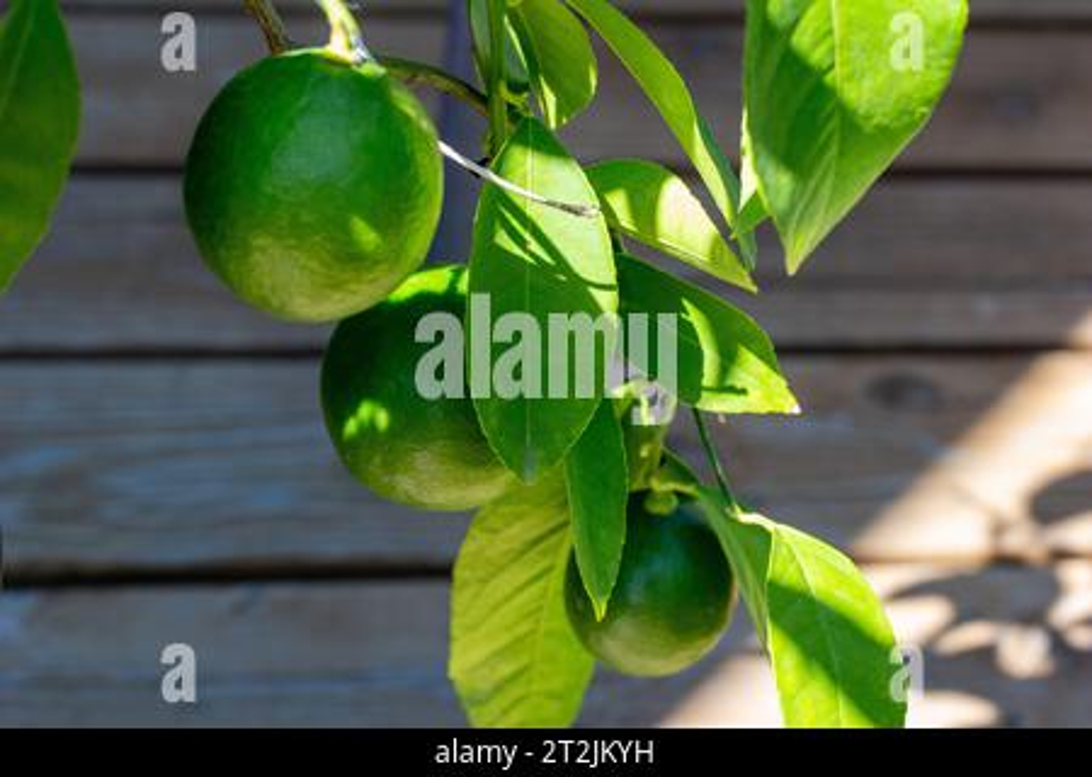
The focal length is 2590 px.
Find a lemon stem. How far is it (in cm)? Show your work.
Position in the image: (712, 455)
Edges: (695, 409), (731, 503)
Size in the image = √((731 - 695)² + (503 - 409)²) = 101 px
Physical size ≈ 2.6 cm
Depth = focal length · physical size / size in the image = 2590 · 2.6 / 101 = 66.7 cm
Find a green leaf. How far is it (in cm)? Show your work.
Position in the image: (535, 299)
Edges: (530, 479), (539, 125)
Size in the image = √((539 - 530)² + (479 - 125)²) = 354 px
Physical size ≈ 7.6 cm
Depth = focal length · physical size / size in the image = 2590 · 7.6 / 354 = 55.6 cm
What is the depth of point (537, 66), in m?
0.639
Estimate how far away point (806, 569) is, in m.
0.616
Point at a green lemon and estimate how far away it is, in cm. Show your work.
Position in the image: (314, 185)
Edges: (302, 319), (323, 52)
Size in the image = √((323 - 302)² + (319 - 52)²) = 268 px
Physical size ≈ 5.8 cm
Depth = focal length · physical size / size in the image = 2590 · 5.8 / 268 = 56.1 cm
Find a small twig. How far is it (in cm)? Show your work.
Position in the image: (515, 188)
Edges: (440, 151), (593, 217)
Size in the image = √((593 - 440)² + (217 - 151)²) = 167 px
Physical size ≈ 3.6 cm
Depth = focal length · physical size / size in the image = 2590 · 3.6 / 167 = 55.8 cm
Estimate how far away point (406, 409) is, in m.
0.636
